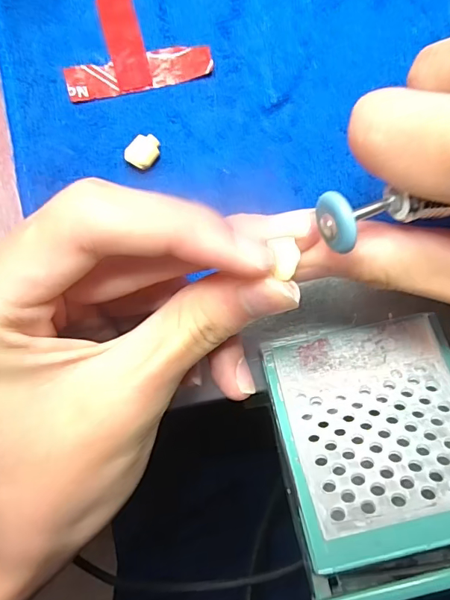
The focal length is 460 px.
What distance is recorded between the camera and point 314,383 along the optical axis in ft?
0.597

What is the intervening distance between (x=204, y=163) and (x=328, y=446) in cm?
12.2

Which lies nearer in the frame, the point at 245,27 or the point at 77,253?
the point at 77,253

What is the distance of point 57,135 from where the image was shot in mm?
194

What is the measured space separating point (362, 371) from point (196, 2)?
0.540 ft

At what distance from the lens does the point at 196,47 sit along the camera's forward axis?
0.189 metres

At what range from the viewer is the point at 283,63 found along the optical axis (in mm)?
191

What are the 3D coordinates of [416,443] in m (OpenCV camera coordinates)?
(0.067, 0.050, 0.153)

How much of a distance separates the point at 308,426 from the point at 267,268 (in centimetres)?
8.1

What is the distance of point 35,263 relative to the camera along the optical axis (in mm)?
110

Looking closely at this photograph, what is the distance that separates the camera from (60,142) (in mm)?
194

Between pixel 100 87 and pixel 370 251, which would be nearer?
pixel 370 251

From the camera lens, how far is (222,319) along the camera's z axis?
128 mm

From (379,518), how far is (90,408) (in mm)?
93

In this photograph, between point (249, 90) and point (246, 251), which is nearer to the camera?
point (246, 251)

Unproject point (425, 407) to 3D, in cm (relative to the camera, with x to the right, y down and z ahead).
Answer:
(7.5, 4.0, 16.5)

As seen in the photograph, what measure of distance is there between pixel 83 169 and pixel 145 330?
93 millimetres

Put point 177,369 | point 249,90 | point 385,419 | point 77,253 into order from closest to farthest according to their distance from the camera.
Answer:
point 77,253, point 177,369, point 385,419, point 249,90

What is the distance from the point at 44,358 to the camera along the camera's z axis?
126mm

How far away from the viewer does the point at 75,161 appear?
0.194 meters

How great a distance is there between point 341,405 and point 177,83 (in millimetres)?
145

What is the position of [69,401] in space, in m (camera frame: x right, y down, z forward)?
(-0.043, 0.028, 0.128)

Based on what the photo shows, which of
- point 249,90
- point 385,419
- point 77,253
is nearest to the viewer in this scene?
point 77,253
